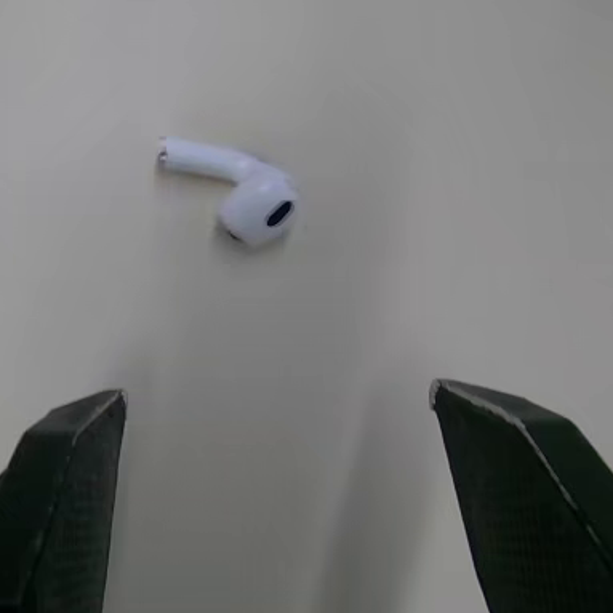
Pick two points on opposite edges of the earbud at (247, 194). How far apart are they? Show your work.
True span ≈ 2.6 cm
Edge pixels: (192, 141), (285, 231)
Span in pixels = sqrt((285 - 192)^2 + (231 - 141)^2) = 129 px
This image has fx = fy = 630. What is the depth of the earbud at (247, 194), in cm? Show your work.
Distance = focal length * true span / span in pixels = 630 * 2.6 / 129 = 12.7 cm
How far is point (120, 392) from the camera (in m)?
0.111
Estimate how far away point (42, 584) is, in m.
0.062
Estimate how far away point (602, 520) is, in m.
0.062
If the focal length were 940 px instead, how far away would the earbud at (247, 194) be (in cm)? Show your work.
Distance = focal length * true span / span in pixels = 940 * 2.6 / 129 = 18.9 cm
